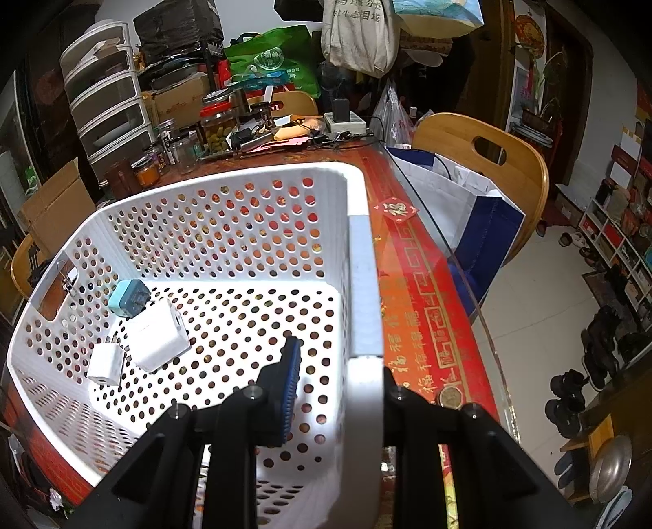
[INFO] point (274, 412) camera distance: 7.5 centimetres
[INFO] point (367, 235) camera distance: 10.8 centimetres
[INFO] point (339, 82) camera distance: 86.2 centimetres
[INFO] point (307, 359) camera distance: 19.3 centimetres
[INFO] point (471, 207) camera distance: 39.2 centimetres
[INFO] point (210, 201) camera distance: 18.6 centimetres
